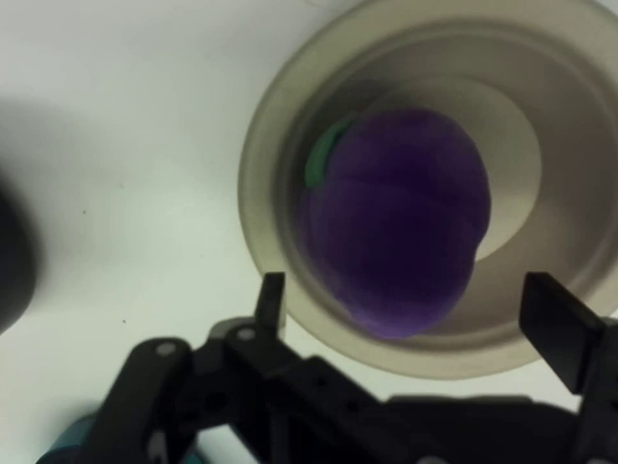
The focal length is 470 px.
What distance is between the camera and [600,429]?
0.078m

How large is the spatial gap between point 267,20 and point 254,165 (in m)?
0.061

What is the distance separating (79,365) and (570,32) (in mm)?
296

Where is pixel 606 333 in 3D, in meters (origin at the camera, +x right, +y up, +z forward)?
(0.075, -0.026, 0.119)

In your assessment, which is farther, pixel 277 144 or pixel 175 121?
pixel 175 121

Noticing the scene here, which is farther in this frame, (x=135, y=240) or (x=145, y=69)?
(x=135, y=240)

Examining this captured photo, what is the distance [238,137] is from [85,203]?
8.9cm

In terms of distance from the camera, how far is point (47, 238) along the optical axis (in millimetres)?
249

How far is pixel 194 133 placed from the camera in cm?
21.5

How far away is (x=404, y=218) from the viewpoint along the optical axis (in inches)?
5.64

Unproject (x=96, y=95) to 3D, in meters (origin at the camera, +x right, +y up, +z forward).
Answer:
(-0.096, 0.061, 0.213)

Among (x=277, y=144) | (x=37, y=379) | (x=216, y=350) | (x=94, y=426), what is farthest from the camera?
(x=37, y=379)

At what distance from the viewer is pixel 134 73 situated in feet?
0.679

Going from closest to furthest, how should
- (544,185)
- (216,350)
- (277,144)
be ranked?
(216,350)
(277,144)
(544,185)

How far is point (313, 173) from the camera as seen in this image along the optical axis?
172mm

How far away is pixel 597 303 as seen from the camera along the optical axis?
0.179 metres

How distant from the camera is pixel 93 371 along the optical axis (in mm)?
286

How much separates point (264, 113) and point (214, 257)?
95 millimetres

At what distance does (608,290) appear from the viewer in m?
0.176

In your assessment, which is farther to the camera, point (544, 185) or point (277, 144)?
point (544, 185)

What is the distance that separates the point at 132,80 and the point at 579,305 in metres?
0.192

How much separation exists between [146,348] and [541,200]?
0.565 ft

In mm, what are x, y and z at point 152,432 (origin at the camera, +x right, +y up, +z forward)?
(-29, -37, 86)
